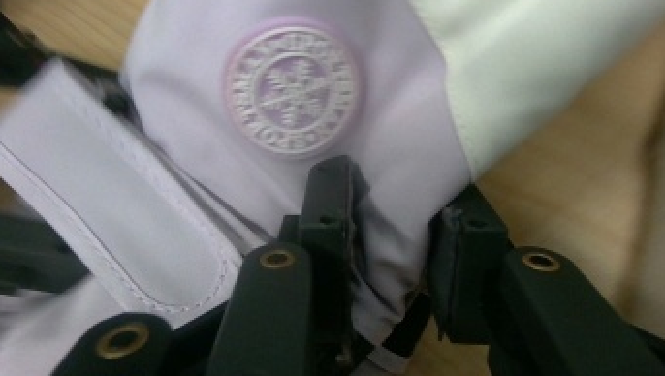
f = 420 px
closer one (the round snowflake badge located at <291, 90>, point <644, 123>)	the round snowflake badge located at <291, 90>
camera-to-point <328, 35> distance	8.1 centimeters
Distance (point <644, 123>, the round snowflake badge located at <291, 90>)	10.3 centimeters
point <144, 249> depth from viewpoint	8.3 centimeters
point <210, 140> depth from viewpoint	9.0 centimeters
